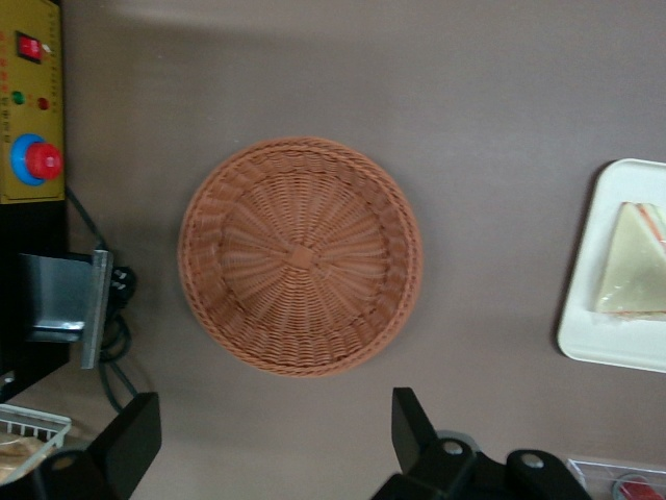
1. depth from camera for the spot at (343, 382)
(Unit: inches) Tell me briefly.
The spot at (343, 382) has a depth from the camera of 22.3 inches.
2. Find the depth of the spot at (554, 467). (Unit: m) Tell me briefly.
The camera sees the spot at (554, 467) at a depth of 0.095 metres.
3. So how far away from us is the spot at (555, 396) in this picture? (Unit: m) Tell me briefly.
The distance between the lens and the spot at (555, 396) is 0.556 metres.
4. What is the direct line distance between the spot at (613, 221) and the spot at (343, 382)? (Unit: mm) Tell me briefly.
Measured in 3D, the distance from the spot at (613, 221) to the spot at (343, 382) is 412 millimetres.
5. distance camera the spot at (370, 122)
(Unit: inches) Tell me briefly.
From where the picture was taken, the spot at (370, 122) is about 19.8 inches away.
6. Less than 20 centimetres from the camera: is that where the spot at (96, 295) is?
No
